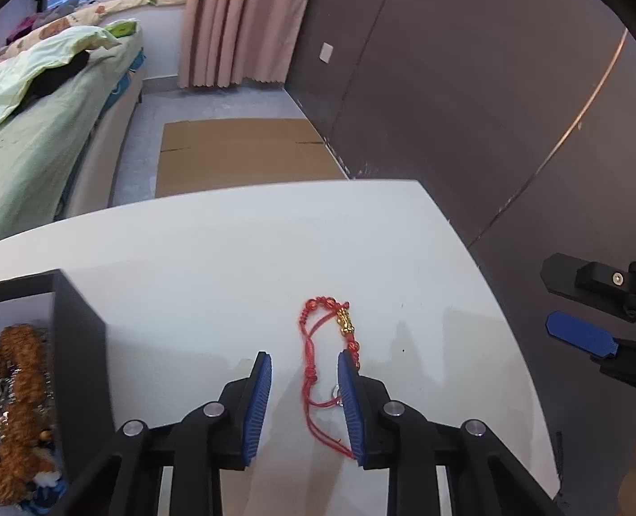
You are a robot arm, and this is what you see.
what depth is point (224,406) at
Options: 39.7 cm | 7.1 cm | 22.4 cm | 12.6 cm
7.1 cm
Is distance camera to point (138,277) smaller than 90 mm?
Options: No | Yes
No
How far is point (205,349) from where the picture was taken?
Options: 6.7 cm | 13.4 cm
13.4 cm
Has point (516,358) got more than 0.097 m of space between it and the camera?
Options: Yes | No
Yes
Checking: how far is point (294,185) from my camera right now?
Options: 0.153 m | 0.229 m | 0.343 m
0.229 m
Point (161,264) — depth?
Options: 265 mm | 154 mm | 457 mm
154 mm
